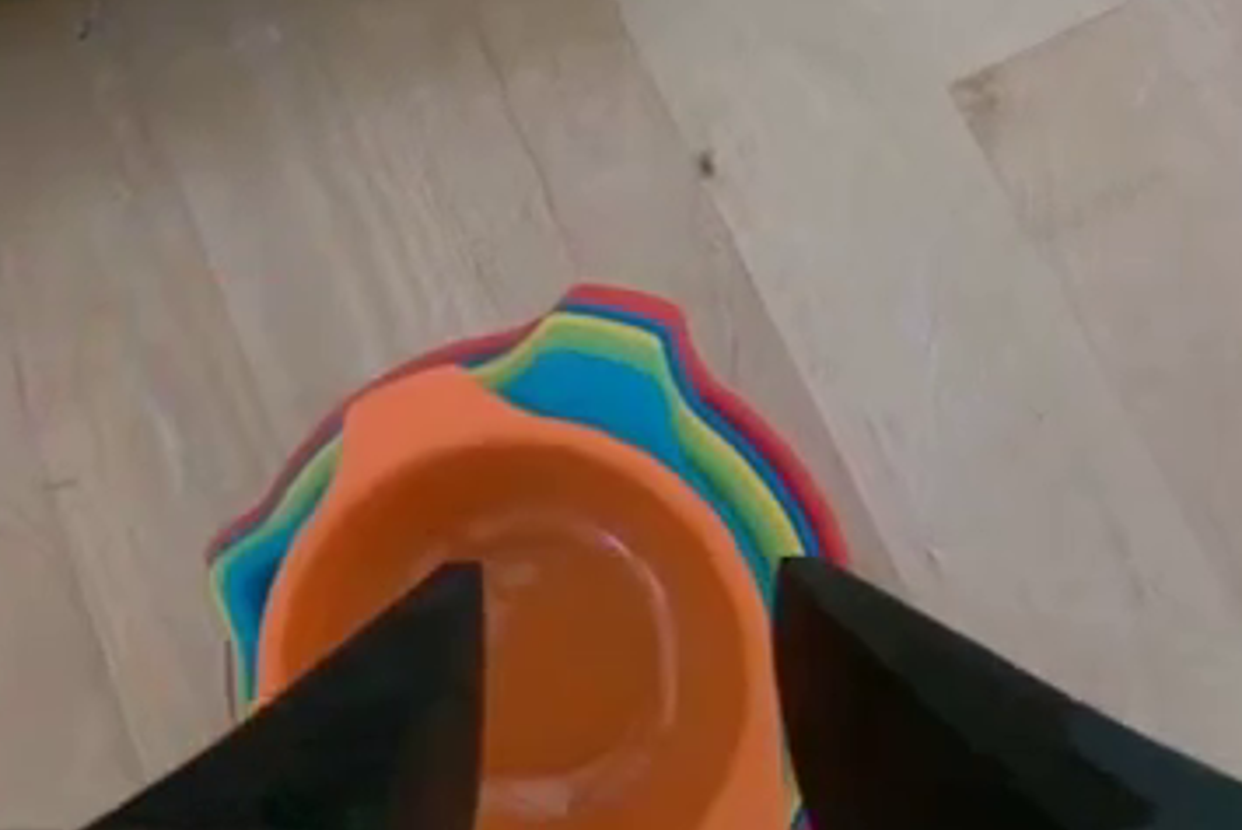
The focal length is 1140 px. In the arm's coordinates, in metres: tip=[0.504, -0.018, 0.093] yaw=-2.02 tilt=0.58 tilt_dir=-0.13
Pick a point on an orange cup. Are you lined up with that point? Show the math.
Orange cup: at (512, 646)
Where the gripper would land: (647, 613)
Error right in the picture ≈ -0.017 m
Error up in the picture ≈ -0.005 m
Picture right, in the arm's axes = (cos(yaw), sin(yaw)) = (cos(-2.02), sin(-2.02)) = (-0.434, -0.901)
Picture up, in the arm's axes = (-sin(yaw), cos(yaw)) = (0.901, -0.434)
Move = error right × picture right + error up × picture up = -0.017 × (-0.434, -0.901) + (-0.005) × (0.901, -0.434) = (0.003, 0.017) m
New position = tip + move = (0.504, -0.018) + (0.003, 0.017) = (0.507, -0.001) m
Distance to move = √(0.003² + 0.017²) = 0.017 m
Lined up (within 0.02 m)? 0.017 < 0.02, so yes
